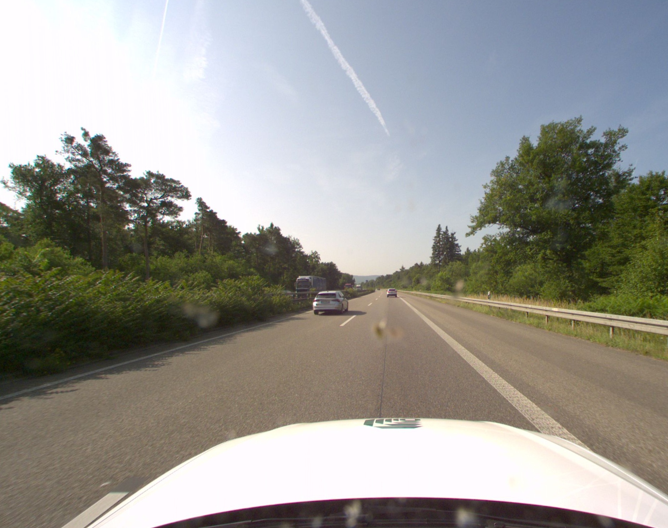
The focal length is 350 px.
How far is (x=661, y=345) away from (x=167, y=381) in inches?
394

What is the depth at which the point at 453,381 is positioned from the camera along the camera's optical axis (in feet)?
17.8

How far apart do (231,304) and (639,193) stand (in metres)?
24.8

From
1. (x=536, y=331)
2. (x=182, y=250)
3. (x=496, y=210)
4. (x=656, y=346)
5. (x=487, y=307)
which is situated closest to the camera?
(x=656, y=346)

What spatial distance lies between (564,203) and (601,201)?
3.44 m

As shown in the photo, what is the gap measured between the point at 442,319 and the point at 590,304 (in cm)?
688

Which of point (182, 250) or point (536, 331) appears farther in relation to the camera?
point (182, 250)

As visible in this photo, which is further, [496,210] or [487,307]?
[496,210]

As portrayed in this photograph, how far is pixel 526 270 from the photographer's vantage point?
45712 millimetres

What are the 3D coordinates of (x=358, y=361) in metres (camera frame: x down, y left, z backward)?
(2.06, -0.56, -7.26)

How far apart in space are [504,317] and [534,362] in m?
9.67

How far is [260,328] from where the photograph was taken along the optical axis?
14637 mm

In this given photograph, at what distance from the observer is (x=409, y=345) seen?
9315mm

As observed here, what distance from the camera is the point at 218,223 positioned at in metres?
77.2

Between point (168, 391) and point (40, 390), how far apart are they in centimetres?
216

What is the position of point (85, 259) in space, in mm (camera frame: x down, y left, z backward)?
(-385, 35014, -56434)

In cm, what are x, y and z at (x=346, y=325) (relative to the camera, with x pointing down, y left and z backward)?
(263, -61, -1474)

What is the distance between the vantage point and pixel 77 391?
5.94 m

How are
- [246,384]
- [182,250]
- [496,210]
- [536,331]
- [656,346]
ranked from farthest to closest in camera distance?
[182,250] > [496,210] > [536,331] > [656,346] > [246,384]

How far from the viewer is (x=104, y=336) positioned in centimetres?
887

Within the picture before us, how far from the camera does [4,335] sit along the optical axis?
700 centimetres

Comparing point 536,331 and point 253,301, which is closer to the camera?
point 536,331

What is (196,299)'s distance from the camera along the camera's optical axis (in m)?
13.6
